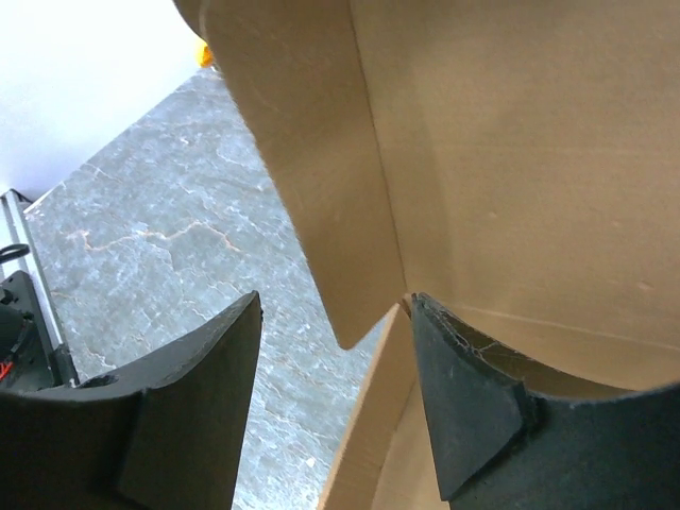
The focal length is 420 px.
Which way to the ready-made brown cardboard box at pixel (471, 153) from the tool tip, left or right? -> For the ready-made brown cardboard box at pixel (471, 153), it's right.
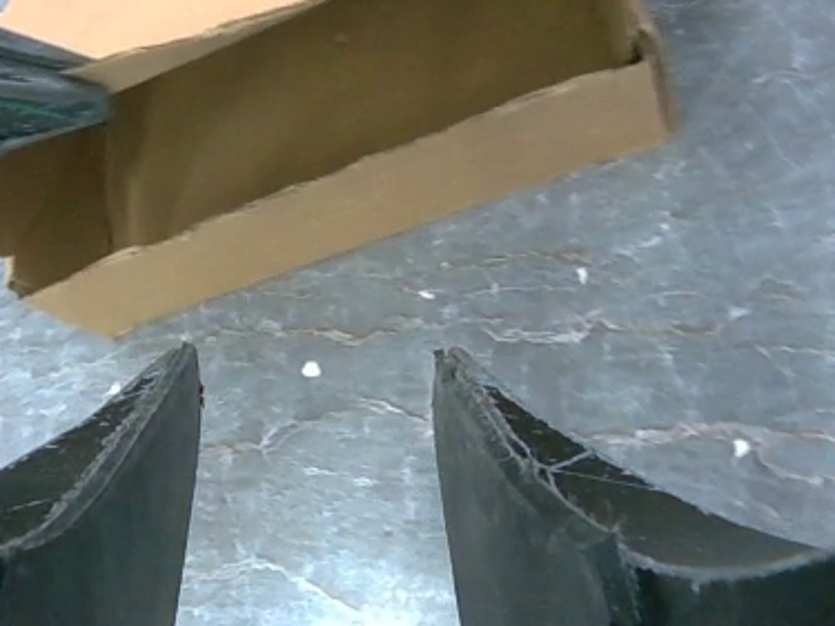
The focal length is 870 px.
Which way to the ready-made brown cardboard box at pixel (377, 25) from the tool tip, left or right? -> For the ready-made brown cardboard box at pixel (377, 25), it's right.
